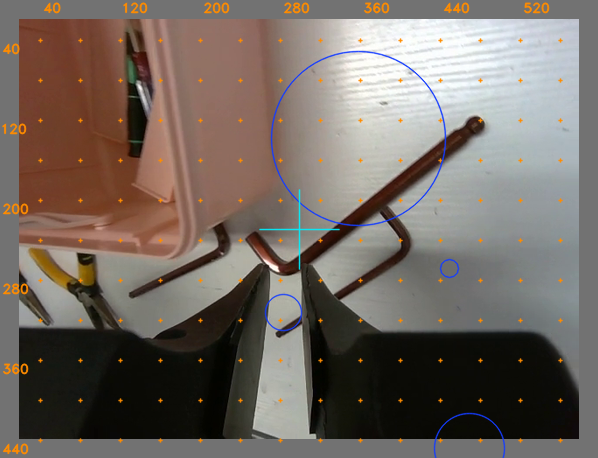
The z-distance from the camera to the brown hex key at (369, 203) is twenty-three centimetres.
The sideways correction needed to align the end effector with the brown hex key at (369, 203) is five centimetres right.
